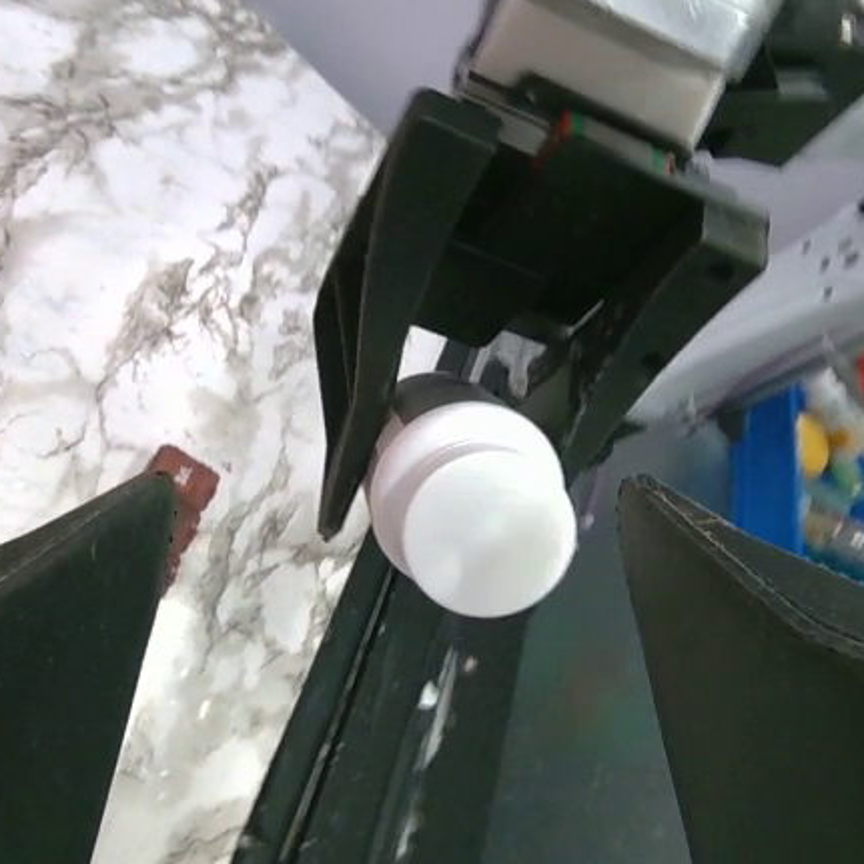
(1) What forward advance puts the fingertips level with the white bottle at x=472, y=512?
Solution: Depth-wise, along the approach, the white bottle at x=472, y=512 lies in front of the fingers by 0.01m.
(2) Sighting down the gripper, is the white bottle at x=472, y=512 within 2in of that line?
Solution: yes
